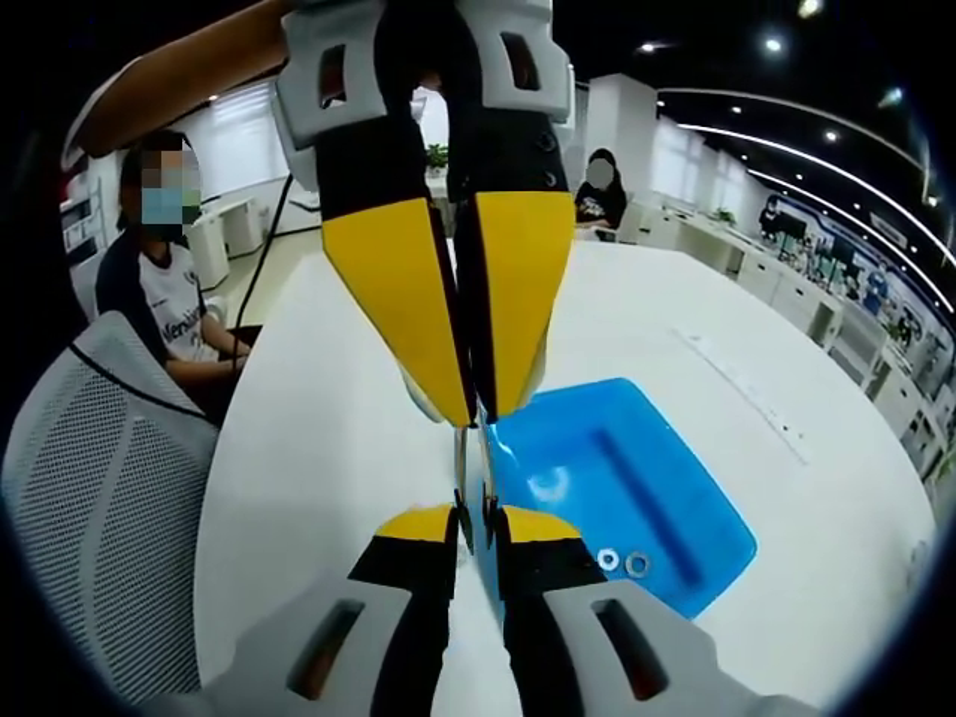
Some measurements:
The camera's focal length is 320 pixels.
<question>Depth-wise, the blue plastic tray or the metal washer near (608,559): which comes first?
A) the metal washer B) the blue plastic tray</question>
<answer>A</answer>
